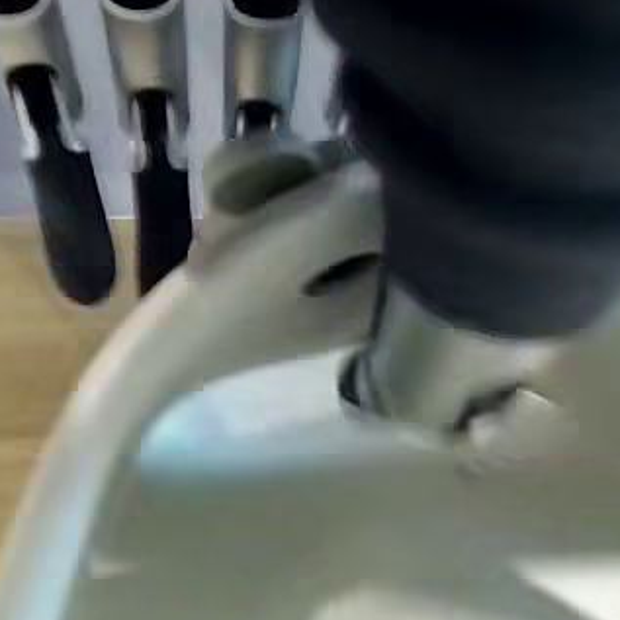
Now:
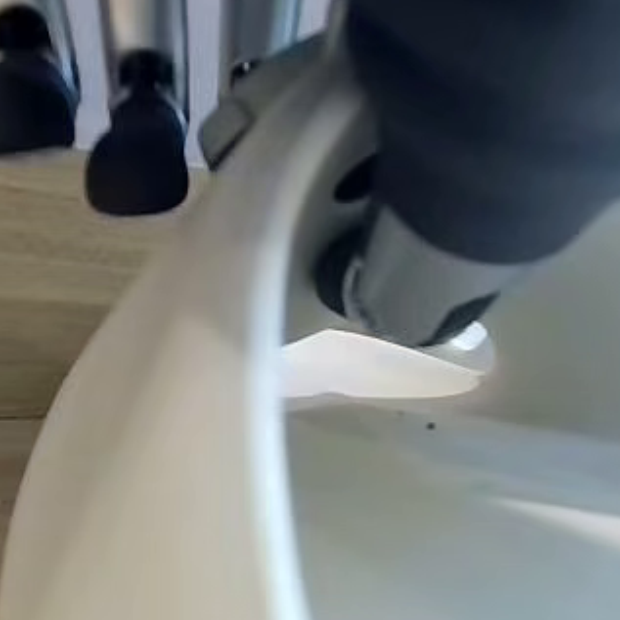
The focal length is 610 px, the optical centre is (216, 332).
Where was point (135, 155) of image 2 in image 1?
moved
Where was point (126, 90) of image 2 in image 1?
moved
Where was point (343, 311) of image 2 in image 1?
on the gripper
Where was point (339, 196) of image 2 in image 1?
on the gripper
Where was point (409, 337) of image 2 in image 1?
on the gripper
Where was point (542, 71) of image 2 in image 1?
on the gripper
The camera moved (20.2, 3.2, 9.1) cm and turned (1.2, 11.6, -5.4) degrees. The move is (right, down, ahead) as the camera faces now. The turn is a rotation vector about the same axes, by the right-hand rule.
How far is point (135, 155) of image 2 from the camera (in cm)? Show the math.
In image 1: it moved, so can't triangulate
Depth by eye ~ 12.2 cm
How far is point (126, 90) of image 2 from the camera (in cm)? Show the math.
In image 1: it moved, so can't triangulate
Depth by eye ~ 12.5 cm
